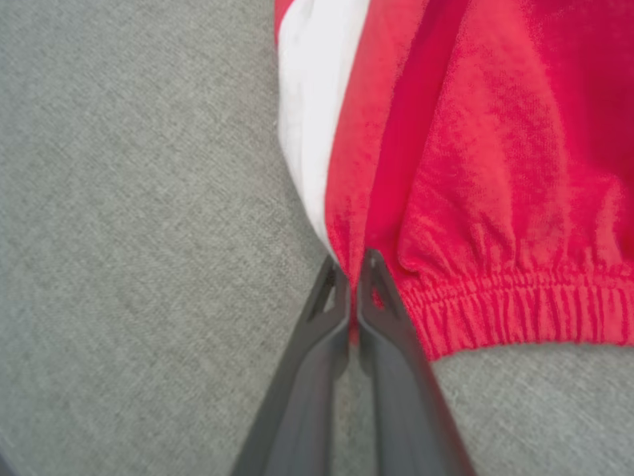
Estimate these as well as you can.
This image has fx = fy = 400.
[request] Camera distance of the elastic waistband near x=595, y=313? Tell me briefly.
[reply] The camera is separated from the elastic waistband near x=595, y=313 by 10.2 centimeters.
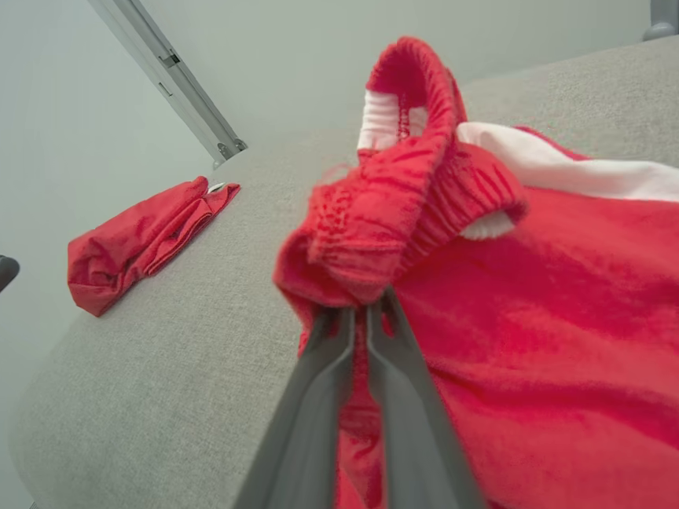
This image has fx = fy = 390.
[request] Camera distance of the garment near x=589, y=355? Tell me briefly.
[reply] The camera is separated from the garment near x=589, y=355 by 12.5 centimeters.
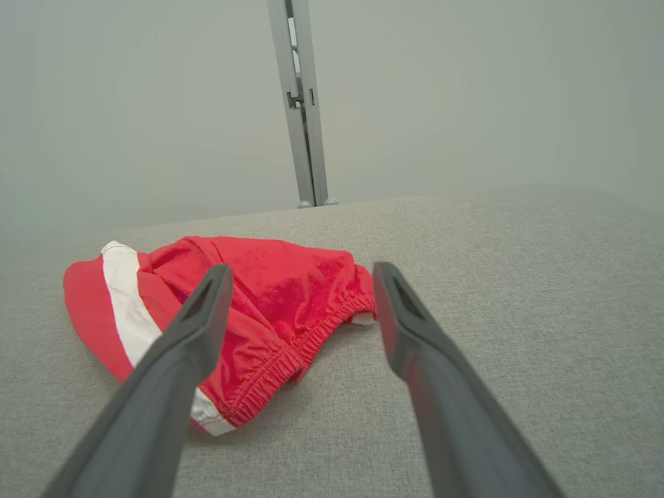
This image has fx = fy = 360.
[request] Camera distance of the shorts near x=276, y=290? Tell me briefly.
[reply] The camera is separated from the shorts near x=276, y=290 by 30.8 centimeters.
